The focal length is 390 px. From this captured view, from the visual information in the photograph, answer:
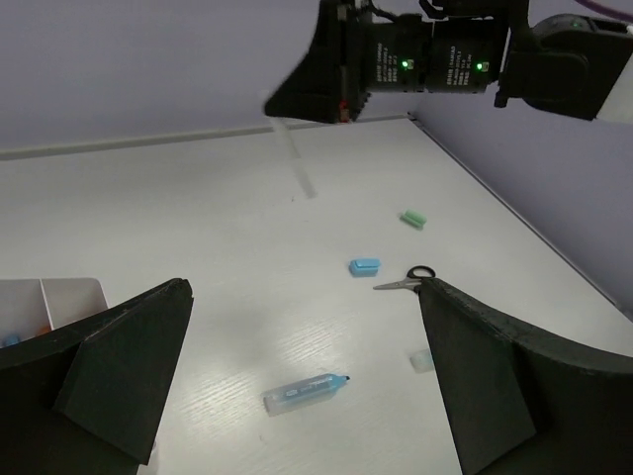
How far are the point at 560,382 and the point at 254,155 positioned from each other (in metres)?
0.690

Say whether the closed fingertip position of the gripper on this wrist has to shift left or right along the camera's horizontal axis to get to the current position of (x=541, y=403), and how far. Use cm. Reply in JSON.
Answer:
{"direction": "right", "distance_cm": 4.6}

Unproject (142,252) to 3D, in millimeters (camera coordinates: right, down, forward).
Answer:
(-233, 13, 509)

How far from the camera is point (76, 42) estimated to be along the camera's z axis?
532 mm

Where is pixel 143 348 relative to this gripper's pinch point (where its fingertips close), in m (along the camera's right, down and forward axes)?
(-0.045, 0.014, -0.038)

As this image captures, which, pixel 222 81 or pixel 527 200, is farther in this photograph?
pixel 527 200

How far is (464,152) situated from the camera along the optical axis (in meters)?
0.958

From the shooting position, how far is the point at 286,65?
73.6 cm

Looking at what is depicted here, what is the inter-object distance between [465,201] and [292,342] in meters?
0.511

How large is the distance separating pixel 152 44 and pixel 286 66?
247 mm

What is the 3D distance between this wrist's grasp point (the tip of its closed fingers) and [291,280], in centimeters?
39.8

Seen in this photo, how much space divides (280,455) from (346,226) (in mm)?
366

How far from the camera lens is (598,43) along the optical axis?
0.255m

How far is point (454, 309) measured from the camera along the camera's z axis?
114 millimetres

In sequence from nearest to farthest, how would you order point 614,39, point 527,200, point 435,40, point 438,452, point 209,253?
point 614,39 < point 435,40 < point 438,452 < point 209,253 < point 527,200

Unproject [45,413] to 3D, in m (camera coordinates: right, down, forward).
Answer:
(-0.052, 0.032, 0.073)

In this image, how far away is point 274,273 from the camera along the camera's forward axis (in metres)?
0.545

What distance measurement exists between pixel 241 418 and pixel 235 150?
1.537 ft

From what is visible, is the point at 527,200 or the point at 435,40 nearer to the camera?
the point at 435,40

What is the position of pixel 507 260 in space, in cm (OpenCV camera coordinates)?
(34.7, 3.2, 70.9)

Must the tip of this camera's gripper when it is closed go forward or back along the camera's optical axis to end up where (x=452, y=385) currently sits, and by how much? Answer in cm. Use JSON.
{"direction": "back", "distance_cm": 3.3}

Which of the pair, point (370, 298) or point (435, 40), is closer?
point (435, 40)

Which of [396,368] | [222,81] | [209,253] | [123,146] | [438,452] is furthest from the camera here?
[222,81]

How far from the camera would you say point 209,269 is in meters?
0.521

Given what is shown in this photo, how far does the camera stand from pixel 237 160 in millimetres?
689

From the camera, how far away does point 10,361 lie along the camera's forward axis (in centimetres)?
7.1

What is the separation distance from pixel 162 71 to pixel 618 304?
92.8 centimetres
